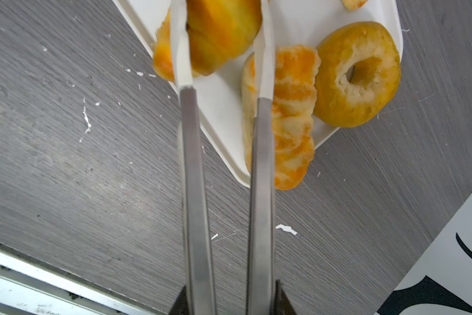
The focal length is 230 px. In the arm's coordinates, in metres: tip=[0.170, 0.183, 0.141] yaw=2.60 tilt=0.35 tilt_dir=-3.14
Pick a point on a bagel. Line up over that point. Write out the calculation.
Bagel: at (357, 74)
Going straight down, the gripper lands at: (186, 178)
Offset right in the image: about 0.177 m
Offset up in the image: about 0.088 m
Image right, in the arm's axes = (cos(yaw), sin(yaw)) = (cos(2.60), sin(2.60)) = (-0.857, 0.516)
Image up, in the arm's axes = (-sin(yaw), cos(yaw)) = (-0.516, -0.857)
Move = offset right * image right + offset up * image up = 0.177 * (-0.857, 0.516) + 0.088 * (-0.516, -0.857) = (-0.197, 0.016) m
Goal = tip + move = (0.170, 0.183) + (-0.197, 0.016) = (-0.027, 0.199) m
Length of the move = sqrt((-0.197)^2 + 0.016^2) = 0.198 m
Lined up before moving (within 0.02 m)? 0.198 >= 0.02, so no
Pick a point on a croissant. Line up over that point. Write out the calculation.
Croissant: at (223, 13)
Going straight down, the gripper lands at: (186, 178)
Offset right in the image: about 0.020 m
Offset up in the image: about 0.115 m
Image right, in the arm's axes = (cos(yaw), sin(yaw)) = (cos(2.60), sin(2.60)) = (-0.857, 0.516)
Image up, in the arm's axes = (-sin(yaw), cos(yaw)) = (-0.516, -0.857)
Move = offset right * image right + offset up * image up = 0.020 * (-0.857, 0.516) + 0.115 * (-0.516, -0.857) = (-0.076, -0.088) m
Goal = tip + move = (0.170, 0.183) + (-0.076, -0.088) = (0.094, 0.095) m
Length of the move = sqrt((-0.076)^2 + (-0.088)^2) = 0.116 m
Lined up before moving (within 0.02 m)? 0.116 >= 0.02, so no
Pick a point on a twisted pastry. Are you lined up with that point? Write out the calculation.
Twisted pastry: at (285, 121)
Going straight down, the gripper lands at: (186, 178)
Offset right in the image: about 0.075 m
Offset up in the image: about 0.052 m
Image right, in the arm's axes = (cos(yaw), sin(yaw)) = (cos(2.60), sin(2.60)) = (-0.857, 0.516)
Image up, in the arm's axes = (-sin(yaw), cos(yaw)) = (-0.516, -0.857)
Move = offset right * image right + offset up * image up = 0.075 * (-0.857, 0.516) + 0.052 * (-0.516, -0.857) = (-0.091, -0.006) m
Goal = tip + move = (0.170, 0.183) + (-0.091, -0.006) = (0.079, 0.177) m
Length of the move = sqrt((-0.091)^2 + (-0.006)^2) = 0.091 m
Lined up (within 0.02 m)? 0.091 >= 0.02, so no
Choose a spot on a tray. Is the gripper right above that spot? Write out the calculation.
Tray: at (223, 114)
Going straight down, the gripper lands at: (186, 178)
Offset right in the image: about 0.035 m
Offset up in the image: about 0.054 m
Image right, in the arm's axes = (cos(yaw), sin(yaw)) = (cos(2.60), sin(2.60)) = (-0.857, 0.516)
Image up, in the arm's axes = (-sin(yaw), cos(yaw)) = (-0.516, -0.857)
Move = offset right * image right + offset up * image up = 0.035 * (-0.857, 0.516) + 0.054 * (-0.516, -0.857) = (-0.058, -0.028) m
Goal = tip + move = (0.170, 0.183) + (-0.058, -0.028) = (0.112, 0.155) m
Length of the move = sqrt((-0.058)^2 + (-0.028)^2) = 0.064 m
Lined up (within 0.02 m)? 0.064 >= 0.02, so no
